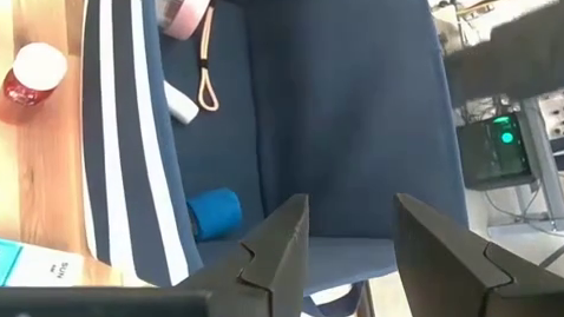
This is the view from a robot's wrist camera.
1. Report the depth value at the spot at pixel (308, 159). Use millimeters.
In camera coordinates, the spot at pixel (308, 159) has a depth of 500 mm.
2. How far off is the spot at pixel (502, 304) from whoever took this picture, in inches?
Measured from the camera, the spot at pixel (502, 304) is 2 in away.
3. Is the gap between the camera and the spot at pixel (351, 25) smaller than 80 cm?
yes
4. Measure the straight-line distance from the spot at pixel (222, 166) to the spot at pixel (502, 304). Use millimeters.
The segment joining the spot at pixel (222, 166) and the spot at pixel (502, 304) has a length of 439 mm.
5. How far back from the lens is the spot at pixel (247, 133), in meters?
Relative to the camera, the spot at pixel (247, 133) sits at a depth of 0.51 m.
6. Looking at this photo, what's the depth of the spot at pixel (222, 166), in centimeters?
The camera sees the spot at pixel (222, 166) at a depth of 48 cm.
